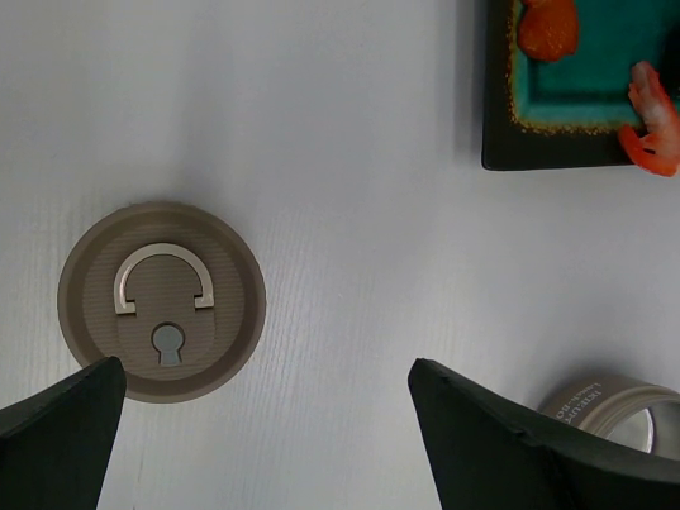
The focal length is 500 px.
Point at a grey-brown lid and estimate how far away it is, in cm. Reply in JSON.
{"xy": [161, 290], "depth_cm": 27.6}
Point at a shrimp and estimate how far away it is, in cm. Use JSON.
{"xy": [656, 151], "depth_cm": 30.2}
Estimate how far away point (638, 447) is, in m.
0.368
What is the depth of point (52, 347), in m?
0.285
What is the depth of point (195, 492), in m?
0.318
